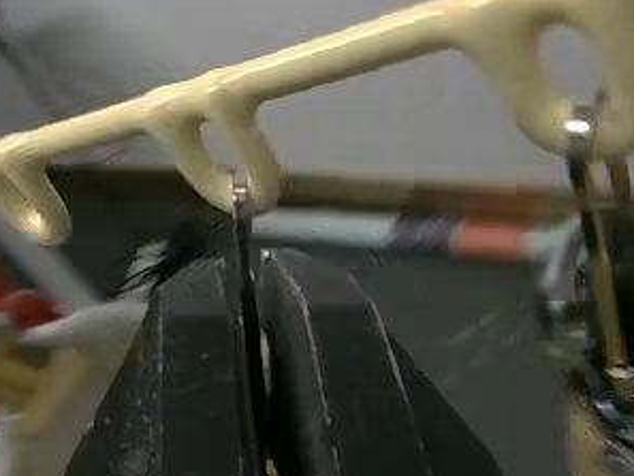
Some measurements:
How far is point <235, 274> from me, looking through this camera? Roughly is fine.
Answer:
90 mm, roughly.
Camera distance of point <280, 338>? Roughly is fine.
Answer:
It's 83 mm away.
What's the distance to point <509, 24> from the camera position? Roughly is fine.
Answer:
That's 84 mm.
What depth does the camera see point <139, 413> at? Roughly is fine.
Answer:
Close to 69 mm.
How much is the distance from point <509, 24> to point <235, 321>? Roughly is fine.
Answer:
I'd say 39 mm.
